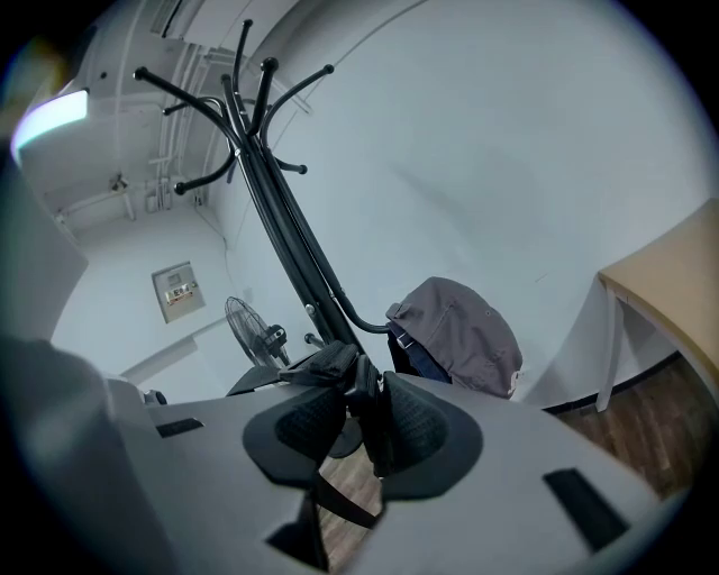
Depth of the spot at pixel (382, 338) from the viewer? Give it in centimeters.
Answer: 98.2 centimeters
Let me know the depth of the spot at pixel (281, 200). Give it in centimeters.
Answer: 19.6 centimeters
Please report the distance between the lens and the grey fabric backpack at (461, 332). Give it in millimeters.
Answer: 185 millimeters
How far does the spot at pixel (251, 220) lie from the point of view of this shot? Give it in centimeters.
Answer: 131.5 centimeters
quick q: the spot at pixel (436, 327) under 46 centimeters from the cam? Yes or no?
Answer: yes
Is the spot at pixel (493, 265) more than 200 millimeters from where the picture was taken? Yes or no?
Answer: yes
